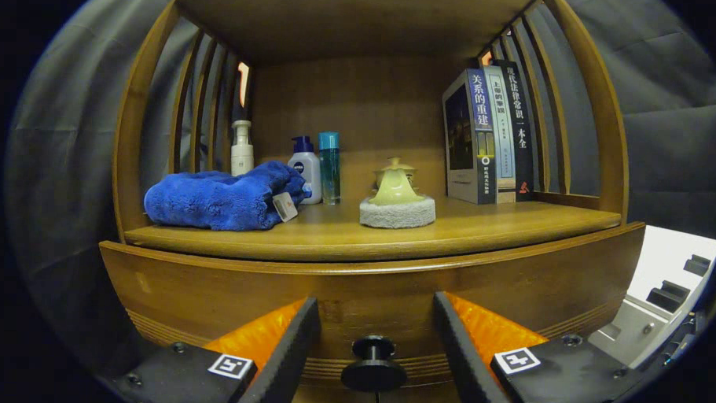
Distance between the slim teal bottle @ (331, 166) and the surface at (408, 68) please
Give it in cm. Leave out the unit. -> 33.1
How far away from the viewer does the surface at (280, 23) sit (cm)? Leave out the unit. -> 35.1
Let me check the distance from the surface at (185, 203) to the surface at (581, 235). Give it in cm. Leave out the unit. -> 40.1
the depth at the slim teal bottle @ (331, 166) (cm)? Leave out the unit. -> 47.4
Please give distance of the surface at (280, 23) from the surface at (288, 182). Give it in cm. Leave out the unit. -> 35.1
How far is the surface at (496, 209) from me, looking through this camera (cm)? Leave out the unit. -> 30.2
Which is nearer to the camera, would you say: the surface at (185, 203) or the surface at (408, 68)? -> surface at (185, 203)
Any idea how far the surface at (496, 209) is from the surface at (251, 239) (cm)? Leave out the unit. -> 29.0
